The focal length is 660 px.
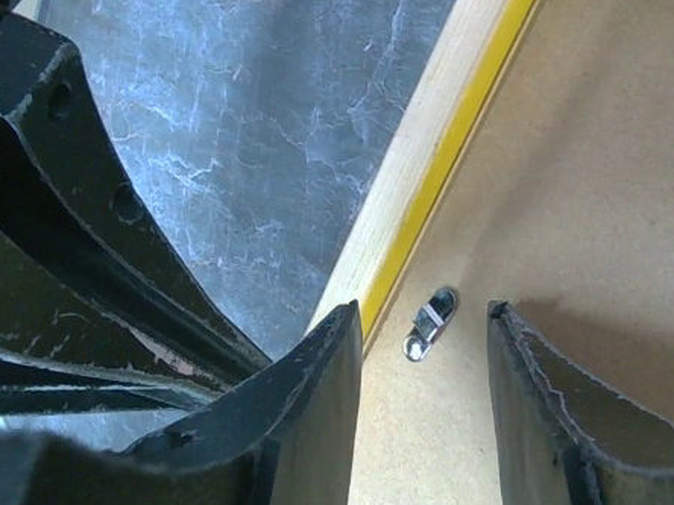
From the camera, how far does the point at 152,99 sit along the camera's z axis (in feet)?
1.000

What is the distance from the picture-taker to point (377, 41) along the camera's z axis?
196mm

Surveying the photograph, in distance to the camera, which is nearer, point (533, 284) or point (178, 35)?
point (533, 284)

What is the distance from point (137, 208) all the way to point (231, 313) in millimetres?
103

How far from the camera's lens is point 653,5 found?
0.126m

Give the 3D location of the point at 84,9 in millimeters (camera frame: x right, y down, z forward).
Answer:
(-130, -127, 362)

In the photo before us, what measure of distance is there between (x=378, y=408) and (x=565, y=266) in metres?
0.070

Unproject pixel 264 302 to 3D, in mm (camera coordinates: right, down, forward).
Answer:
(-25, 18, 240)

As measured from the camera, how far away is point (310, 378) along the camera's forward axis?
0.322ft

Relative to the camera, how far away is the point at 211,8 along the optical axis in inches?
10.49

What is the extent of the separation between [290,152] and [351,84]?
0.118 feet

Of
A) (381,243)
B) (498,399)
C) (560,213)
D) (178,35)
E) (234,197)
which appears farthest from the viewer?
(178,35)

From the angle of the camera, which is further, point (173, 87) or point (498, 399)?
point (173, 87)

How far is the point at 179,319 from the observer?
16.9cm

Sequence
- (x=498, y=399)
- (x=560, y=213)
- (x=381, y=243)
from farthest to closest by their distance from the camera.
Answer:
(x=381, y=243) → (x=560, y=213) → (x=498, y=399)

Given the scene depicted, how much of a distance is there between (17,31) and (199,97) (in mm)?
150

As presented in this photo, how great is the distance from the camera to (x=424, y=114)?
15.7 centimetres

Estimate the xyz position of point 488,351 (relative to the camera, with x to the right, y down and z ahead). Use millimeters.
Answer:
(35, 22, 146)

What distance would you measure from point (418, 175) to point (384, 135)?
3.9cm

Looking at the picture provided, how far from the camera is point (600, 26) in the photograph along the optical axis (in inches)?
5.32

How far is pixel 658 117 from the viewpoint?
0.126 metres

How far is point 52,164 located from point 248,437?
7.9cm

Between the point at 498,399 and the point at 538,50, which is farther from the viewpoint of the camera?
the point at 538,50
